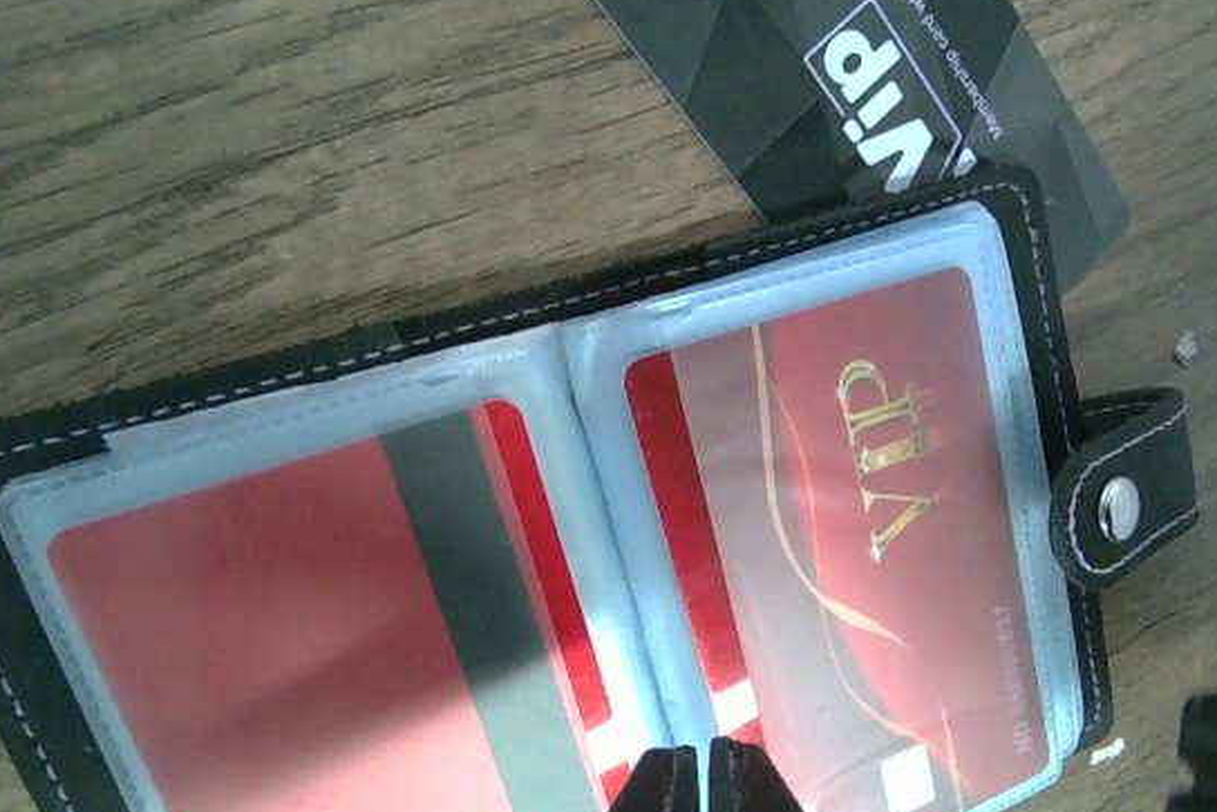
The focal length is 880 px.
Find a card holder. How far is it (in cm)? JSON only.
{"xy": [345, 614], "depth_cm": 10.7}
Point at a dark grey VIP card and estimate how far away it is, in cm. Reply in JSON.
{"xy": [848, 65], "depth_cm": 12.8}
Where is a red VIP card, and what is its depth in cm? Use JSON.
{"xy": [822, 441], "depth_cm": 12.2}
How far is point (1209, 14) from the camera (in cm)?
14.9
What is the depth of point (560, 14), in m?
0.114
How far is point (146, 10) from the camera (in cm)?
9.9
